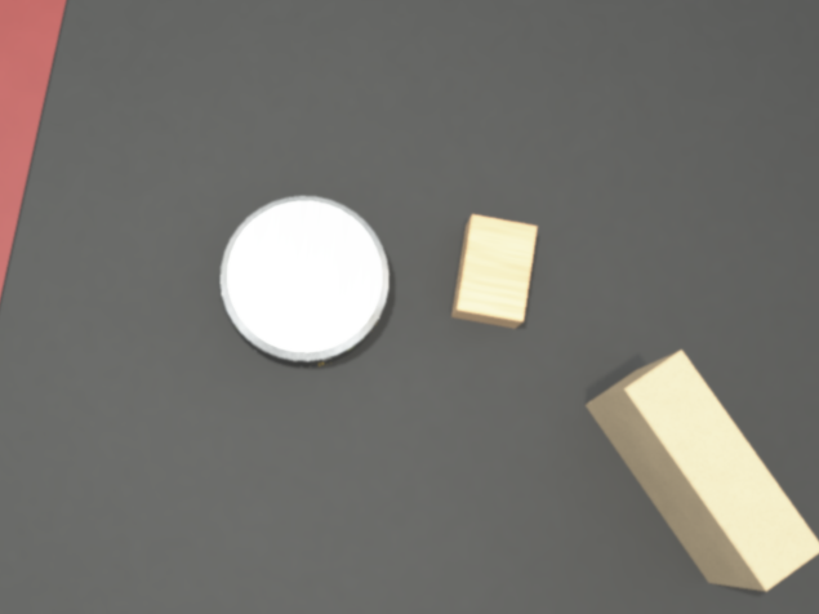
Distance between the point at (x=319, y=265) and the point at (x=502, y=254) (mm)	96 mm
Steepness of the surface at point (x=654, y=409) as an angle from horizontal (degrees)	0°
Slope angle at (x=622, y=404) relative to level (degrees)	90°
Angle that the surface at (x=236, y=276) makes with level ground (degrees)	0°
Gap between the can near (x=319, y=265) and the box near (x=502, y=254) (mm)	37 mm
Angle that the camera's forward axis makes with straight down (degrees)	12°
